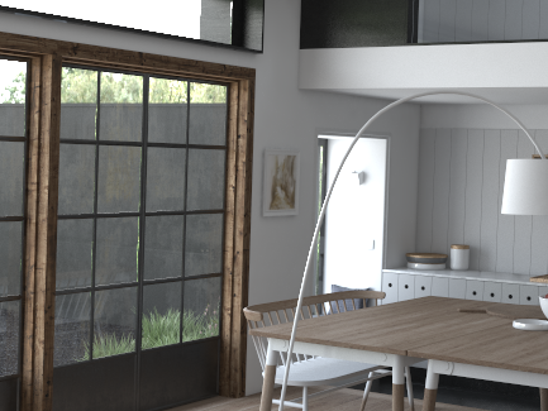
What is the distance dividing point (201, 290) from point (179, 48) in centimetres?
164

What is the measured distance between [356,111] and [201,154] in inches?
69.4

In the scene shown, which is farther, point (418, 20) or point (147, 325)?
point (418, 20)

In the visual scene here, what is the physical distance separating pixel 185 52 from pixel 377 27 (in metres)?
1.45

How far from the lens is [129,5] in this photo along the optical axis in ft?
22.3

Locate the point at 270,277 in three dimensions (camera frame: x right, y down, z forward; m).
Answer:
(-0.02, 0.51, 7.92)

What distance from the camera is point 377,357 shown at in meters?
5.46

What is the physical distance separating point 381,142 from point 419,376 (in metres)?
1.94

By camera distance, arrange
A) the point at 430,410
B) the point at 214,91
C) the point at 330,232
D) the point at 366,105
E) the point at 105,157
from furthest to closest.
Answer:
the point at 330,232 → the point at 366,105 → the point at 214,91 → the point at 105,157 → the point at 430,410

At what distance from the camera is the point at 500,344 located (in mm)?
5515

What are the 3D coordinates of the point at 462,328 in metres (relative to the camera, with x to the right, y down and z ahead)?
(1.03, 0.67, 6.04)

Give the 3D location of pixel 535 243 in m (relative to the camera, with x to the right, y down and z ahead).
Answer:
(2.15, 0.31, 9.04)

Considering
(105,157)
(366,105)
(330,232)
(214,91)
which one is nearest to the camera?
(105,157)

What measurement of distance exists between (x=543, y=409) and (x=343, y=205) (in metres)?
3.02

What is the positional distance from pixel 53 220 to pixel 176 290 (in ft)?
4.36

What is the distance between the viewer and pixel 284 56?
7.93 m

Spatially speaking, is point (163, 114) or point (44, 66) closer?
point (44, 66)

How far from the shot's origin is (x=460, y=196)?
943 cm

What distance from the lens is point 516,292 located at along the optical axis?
336 inches

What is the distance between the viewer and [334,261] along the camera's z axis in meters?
9.51

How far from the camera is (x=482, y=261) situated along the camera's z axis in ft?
30.6

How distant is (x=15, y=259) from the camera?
6.22m

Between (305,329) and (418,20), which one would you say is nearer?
(305,329)
